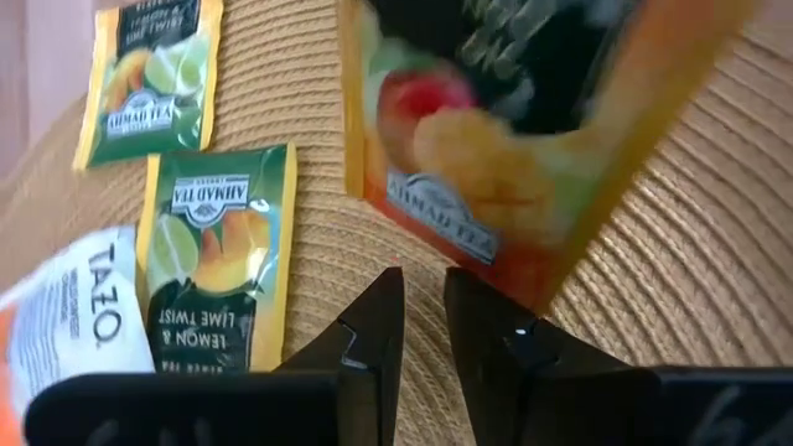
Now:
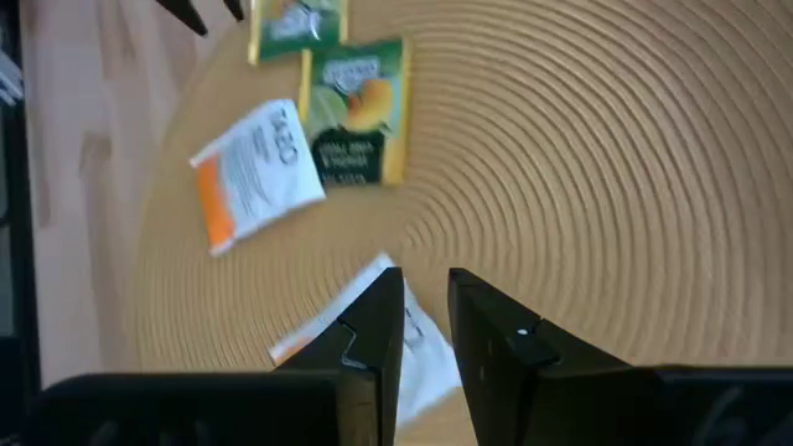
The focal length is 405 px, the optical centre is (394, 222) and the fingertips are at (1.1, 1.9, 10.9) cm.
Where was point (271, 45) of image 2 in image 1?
[107, 146]
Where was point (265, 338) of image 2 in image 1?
out of view
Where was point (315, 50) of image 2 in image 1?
[164, 156]
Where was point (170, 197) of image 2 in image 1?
out of view
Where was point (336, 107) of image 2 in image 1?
[185, 249]
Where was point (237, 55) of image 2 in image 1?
[65, 157]
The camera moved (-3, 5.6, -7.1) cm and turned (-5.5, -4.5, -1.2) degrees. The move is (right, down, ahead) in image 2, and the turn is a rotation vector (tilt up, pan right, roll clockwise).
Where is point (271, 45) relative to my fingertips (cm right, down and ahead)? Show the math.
In image 1: (107, 146)
Lens distortion: small
Without the rotation = (107, 146) rotated by (5.5, 4.5, 1.2) degrees = (148, 104)
Parallax in x = 148 - 271 = -123 px
Pixels from centre = 148 - 394 = -246 px
Depth = (focal length · move right - pixels from centre · move ahead) / parallax = (405 · (-3) - (-246) · (-7.1)) / (-123) = (-1215 - 1746.6) / (-123) = -2961.6 / (-123) = 24.1 cm
Right of the camera ≈ -7.4 cm
Down from the camera ≈ -10.7 cm
From the fingertips = (right, down, depth) - fingertips = (-7.4, -10.7, 24.1) - (1.1, 1.9, 10.9) = (-8.5, -12.6, 13.2) cm
Between the fingers? no
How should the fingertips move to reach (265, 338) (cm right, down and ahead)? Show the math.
In image 1: out of view, so can't triangulate
Depth ≈ 21.2 cm
Right of the camera = (x - centre x) · depth / focal length = (265 - 394) · 21.2 / 405 = -6.8 cm
Down from the camera = (y - centre y) · depth / focal length = (338 - 222) · 21.2 / 405 = 6.1 cm
From the fingertips = (right, down, depth) - fingertips = (-6.8, 6.1, 21.2) - (1.1, 1.9, 10.9) = (-7.9, 4.2, 10.3) cm
Between the fingers? no
